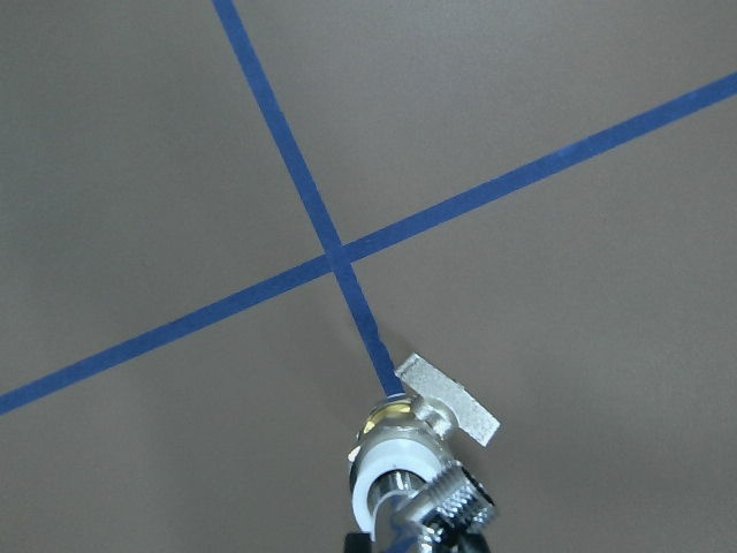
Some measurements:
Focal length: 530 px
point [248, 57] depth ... 28.0 cm
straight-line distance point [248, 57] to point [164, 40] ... 4.7 cm
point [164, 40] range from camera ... 28.4 cm
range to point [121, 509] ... 29.2 cm
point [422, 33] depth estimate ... 27.1 cm
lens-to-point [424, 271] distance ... 27.3 cm
